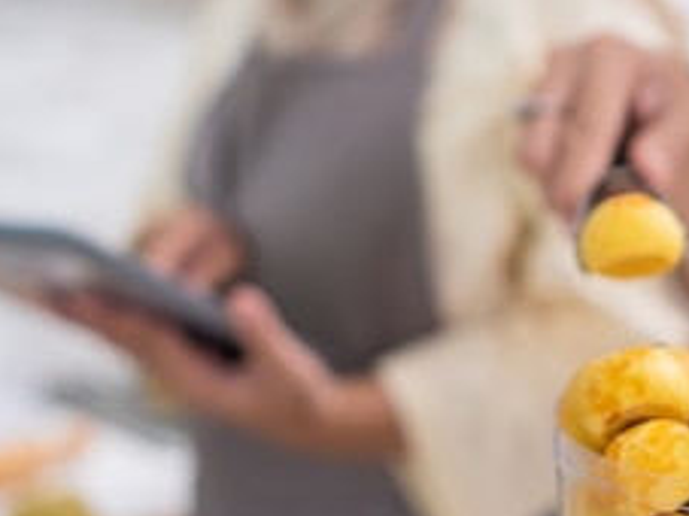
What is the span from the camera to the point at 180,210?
1073mm

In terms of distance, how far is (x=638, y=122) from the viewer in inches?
22.1

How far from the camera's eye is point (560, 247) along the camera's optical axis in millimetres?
669

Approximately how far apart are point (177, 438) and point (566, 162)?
1.25 metres

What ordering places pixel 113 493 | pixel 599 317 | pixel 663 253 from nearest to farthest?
pixel 663 253, pixel 599 317, pixel 113 493

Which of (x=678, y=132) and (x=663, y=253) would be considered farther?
(x=678, y=132)

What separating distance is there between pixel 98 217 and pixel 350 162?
104 cm

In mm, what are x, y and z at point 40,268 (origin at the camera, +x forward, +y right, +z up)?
(828, -185, -5)

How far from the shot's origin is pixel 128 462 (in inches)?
64.1

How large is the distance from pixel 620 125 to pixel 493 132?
0.36 meters

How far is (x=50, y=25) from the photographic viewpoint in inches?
72.3

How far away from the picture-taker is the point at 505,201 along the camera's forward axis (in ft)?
2.94

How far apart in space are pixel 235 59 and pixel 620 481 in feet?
3.09

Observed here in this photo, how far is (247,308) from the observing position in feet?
2.90

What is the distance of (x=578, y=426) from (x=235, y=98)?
32.3 inches

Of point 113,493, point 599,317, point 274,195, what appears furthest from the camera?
point 113,493

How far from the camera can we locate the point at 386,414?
910mm

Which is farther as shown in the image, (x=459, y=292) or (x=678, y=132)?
(x=459, y=292)

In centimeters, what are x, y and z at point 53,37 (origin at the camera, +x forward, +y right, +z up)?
(184, -40, 31)

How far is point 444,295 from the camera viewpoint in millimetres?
949

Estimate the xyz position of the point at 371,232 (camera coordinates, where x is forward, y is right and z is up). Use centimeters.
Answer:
(96, 2, 2)

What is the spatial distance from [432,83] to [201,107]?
33cm

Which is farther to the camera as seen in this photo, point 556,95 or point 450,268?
point 450,268
